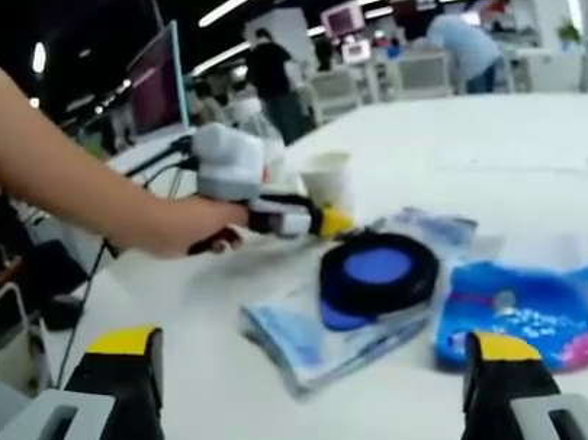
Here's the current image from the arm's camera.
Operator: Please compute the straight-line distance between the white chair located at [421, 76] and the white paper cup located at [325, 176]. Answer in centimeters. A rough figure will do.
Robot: 235 centimetres.
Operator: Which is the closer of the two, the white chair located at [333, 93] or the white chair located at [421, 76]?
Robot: The white chair located at [421, 76].
